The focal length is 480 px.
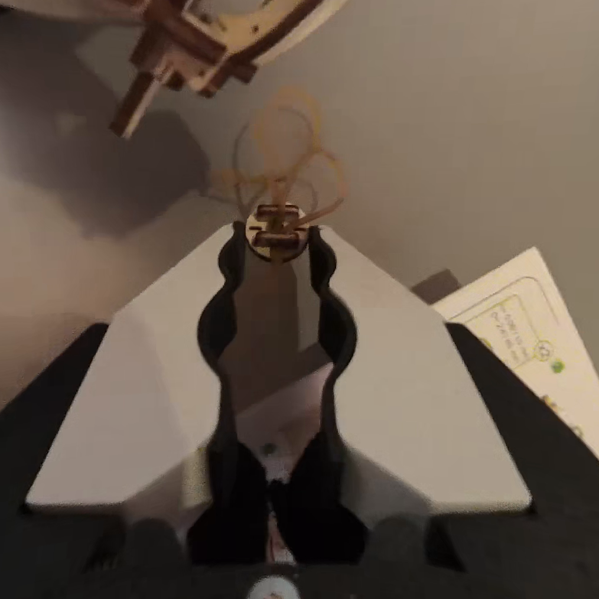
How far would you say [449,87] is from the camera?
0.194 m

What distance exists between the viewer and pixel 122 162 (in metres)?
0.178

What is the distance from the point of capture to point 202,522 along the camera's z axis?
0.522 feet

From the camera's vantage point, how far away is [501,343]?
0.581 feet

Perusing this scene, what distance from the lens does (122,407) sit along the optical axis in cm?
7.7

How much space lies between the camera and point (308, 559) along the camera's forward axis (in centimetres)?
15.7

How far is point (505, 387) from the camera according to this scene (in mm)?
82

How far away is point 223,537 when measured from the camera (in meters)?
0.159

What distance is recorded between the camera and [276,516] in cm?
16.2
